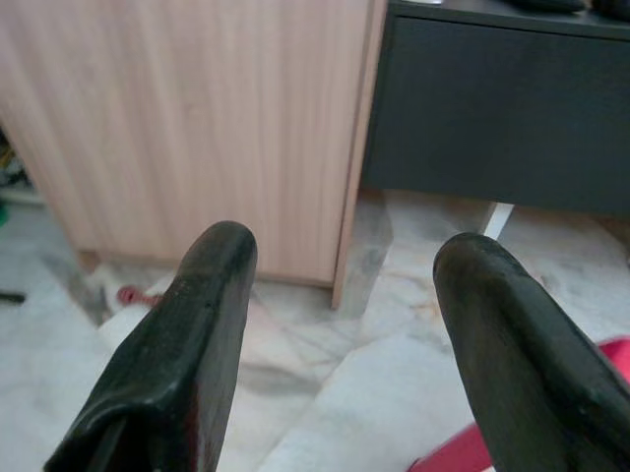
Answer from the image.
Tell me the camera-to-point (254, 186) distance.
Approx. 66.3 cm
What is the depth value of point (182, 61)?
Approx. 53.1 cm
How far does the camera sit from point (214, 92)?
Approx. 55.7 cm
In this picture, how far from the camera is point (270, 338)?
Approx. 80.2 cm
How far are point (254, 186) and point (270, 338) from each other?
Approx. 32.1 cm
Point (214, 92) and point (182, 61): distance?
Approx. 5.5 cm
